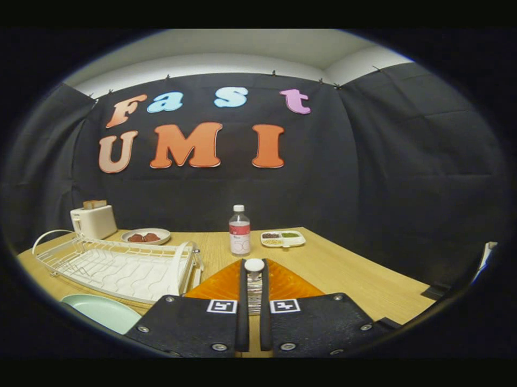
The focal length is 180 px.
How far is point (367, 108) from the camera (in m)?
0.706
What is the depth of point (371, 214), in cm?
78.3
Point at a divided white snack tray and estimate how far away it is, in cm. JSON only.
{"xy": [283, 238], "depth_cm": 62.0}
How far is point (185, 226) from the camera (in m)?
0.804
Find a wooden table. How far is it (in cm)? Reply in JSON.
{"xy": [356, 280], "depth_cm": 30.1}
